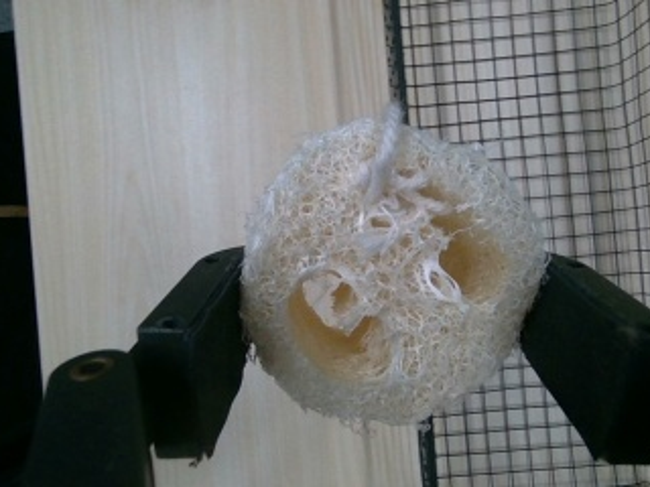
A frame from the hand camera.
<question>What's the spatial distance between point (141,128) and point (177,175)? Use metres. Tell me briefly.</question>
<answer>The estimated distance from point (177,175) to point (141,128) is 0.039 metres.</answer>
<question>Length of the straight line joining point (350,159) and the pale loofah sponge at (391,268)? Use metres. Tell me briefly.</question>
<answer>Point (350,159) and the pale loofah sponge at (391,268) sit about 0.019 metres from each other.</answer>
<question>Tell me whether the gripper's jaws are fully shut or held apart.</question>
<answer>The jaws are held apart.</answer>
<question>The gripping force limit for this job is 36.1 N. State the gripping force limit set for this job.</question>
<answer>The gripping force limit is 36.1 N.</answer>
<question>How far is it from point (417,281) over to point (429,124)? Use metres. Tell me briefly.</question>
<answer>The 3D distance between point (417,281) and point (429,124) comes to 0.226 metres.</answer>
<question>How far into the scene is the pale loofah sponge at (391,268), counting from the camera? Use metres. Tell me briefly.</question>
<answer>In camera coordinates, the pale loofah sponge at (391,268) has a depth of 0.072 metres.</answer>
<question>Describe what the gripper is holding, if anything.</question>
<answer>The gripper is holding a pale, fibrous loofah sponge between its jaws.</answer>
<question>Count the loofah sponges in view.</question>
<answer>Just one.</answer>
